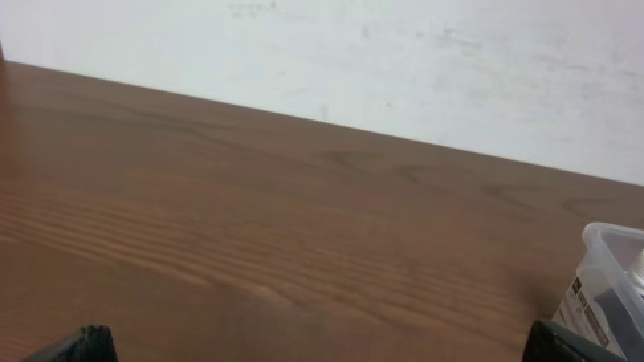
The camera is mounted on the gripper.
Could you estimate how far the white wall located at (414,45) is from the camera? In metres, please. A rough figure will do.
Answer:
0.56
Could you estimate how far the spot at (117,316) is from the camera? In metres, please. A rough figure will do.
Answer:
0.29
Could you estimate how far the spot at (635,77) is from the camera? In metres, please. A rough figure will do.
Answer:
0.55
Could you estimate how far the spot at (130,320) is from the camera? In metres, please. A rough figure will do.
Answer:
0.29
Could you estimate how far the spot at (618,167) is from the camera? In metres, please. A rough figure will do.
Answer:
0.61
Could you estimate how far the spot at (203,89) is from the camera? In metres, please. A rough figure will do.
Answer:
0.63
